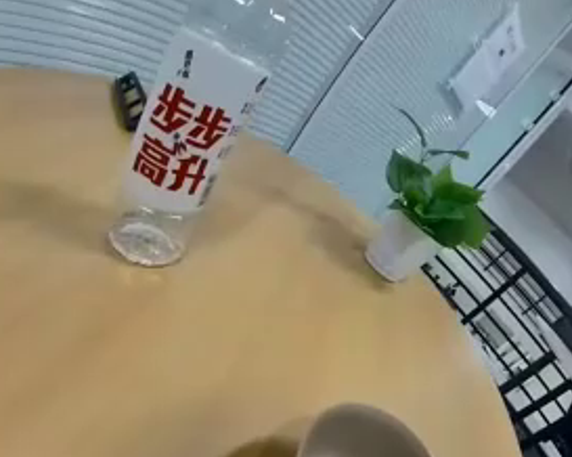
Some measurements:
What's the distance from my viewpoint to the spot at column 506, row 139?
Depth: 216.4 cm.
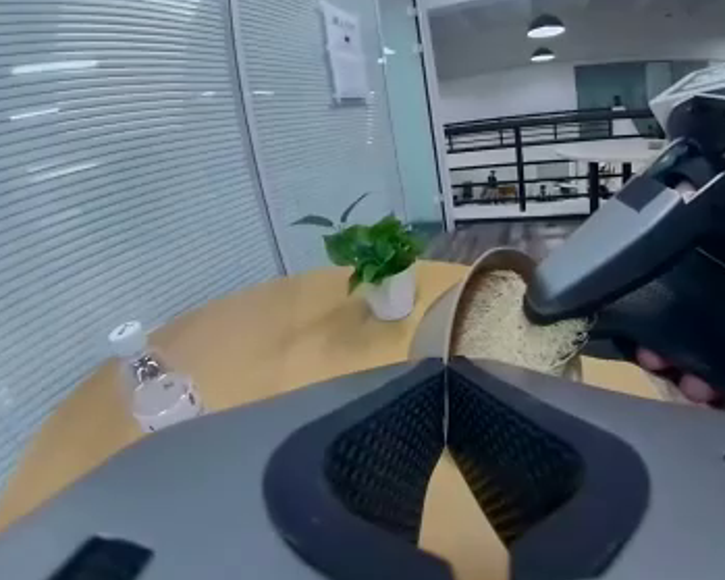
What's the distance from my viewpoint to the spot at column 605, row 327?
Depth: 11.6 cm.
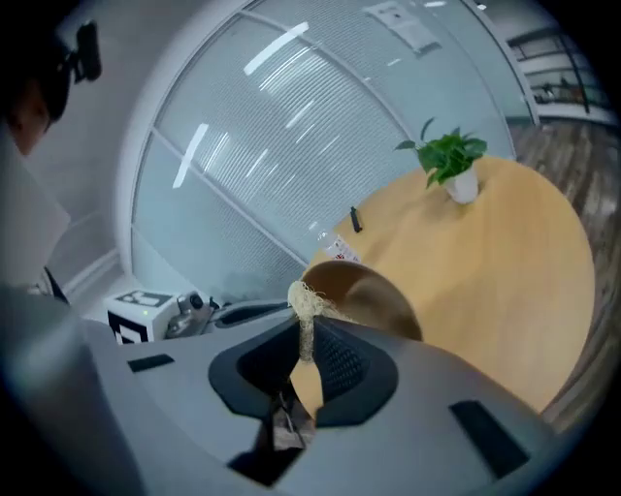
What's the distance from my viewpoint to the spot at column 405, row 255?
Depth: 36.0 cm.
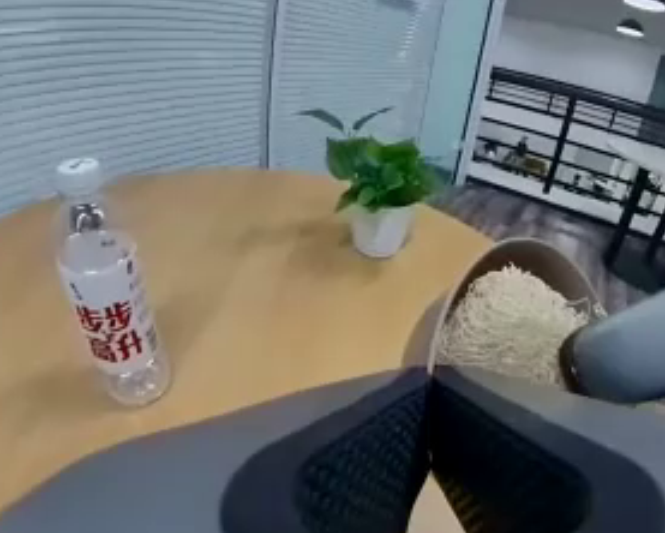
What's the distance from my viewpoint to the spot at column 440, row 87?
Depth: 191.3 cm.
